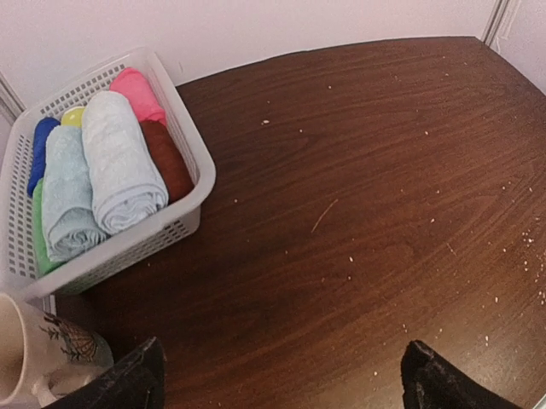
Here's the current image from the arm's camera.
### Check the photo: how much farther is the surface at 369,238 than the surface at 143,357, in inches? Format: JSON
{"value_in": 9.4}

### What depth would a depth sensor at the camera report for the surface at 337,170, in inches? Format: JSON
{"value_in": 14.4}

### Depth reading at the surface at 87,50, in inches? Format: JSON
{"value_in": 13.5}

